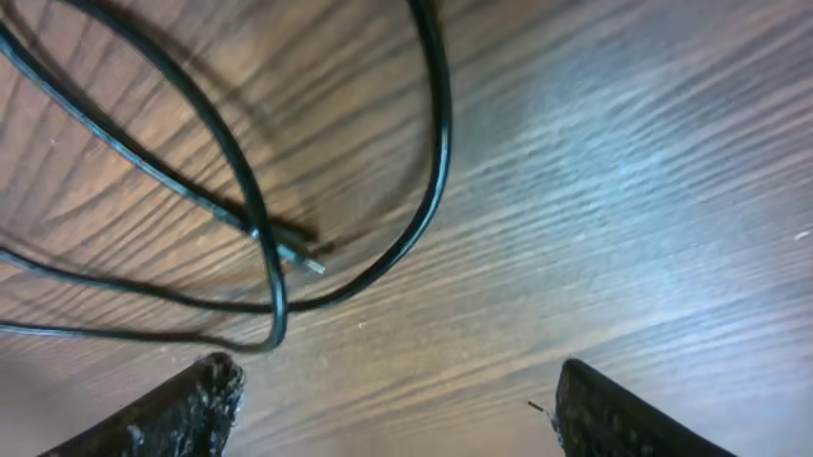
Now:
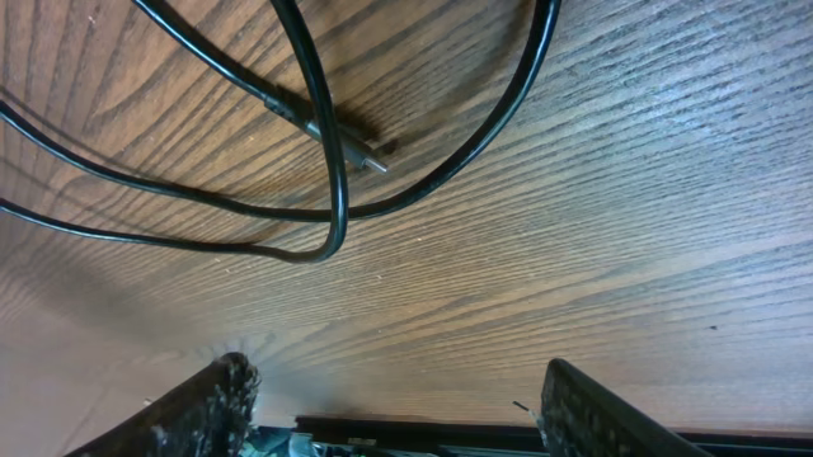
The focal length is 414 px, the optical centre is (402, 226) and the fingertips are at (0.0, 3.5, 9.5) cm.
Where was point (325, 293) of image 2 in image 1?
[273, 379]
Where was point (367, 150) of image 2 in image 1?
[304, 252]
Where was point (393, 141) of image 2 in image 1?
[329, 243]
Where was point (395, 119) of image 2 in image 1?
[331, 226]
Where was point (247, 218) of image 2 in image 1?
[193, 310]
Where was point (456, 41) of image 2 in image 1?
[377, 167]
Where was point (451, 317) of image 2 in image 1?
[396, 397]
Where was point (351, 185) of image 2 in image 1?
[291, 282]
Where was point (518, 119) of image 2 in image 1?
[436, 226]
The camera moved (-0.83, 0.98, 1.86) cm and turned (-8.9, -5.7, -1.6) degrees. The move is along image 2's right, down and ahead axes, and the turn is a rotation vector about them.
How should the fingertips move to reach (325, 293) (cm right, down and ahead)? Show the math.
Match in image 1: (273, 379)
Lens distortion: small, but the point shifts too little to triangulate reliably
Estimated depth: about 23.7 cm
Right of the camera = (x - centre x) * depth / focal length = (325 - 402) * 23.7 / 414 = -4.4 cm
Down from the camera = (y - centre y) * depth / focal length = (293 - 226) * 23.7 / 414 = 3.8 cm
From the fingertips = (right, down, depth) - fingertips = (-4.4, 3.8, 23.7) - (0.0, 3.5, 9.5) = (-4.4, 0.3, 14.2) cm
Is that point where the fingertips would close? no
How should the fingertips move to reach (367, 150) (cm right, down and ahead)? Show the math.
Match in image 1: (304, 252)
Lens distortion: small
Corrected for the turn = (304, 252) rotated by (8.9, 5.7, 1.6) degrees = (347, 185)
Shift in y = 185 - 150 = 35 px
Pixels from centre = 185 - 226 = -41 px
Depth = (focal length * move down - pixels from centre * move ahead) / shift = (414 * 0.98 - (-41) * 1.86) / 35 = (405.72 - (-76.26)) / 35 = 481.98 / 35 = 13.8 cm
Right of the camera = (x - centre x) * depth / focal length = (367 - 402) * 13.8 / 414 = -1.2 cm
Down from the camera = (y - centre y) * depth / focal length = (150 - 226) * 13.8 / 414 = -2.5 cm
From the fingertips = (right, down, depth) - fingertips = (-1.2, -2.5, 13.8) - (0.0, 3.5, 9.5) = (-1.2, -6.0, 4.3) cm
Is that point where the fingertips would close? no
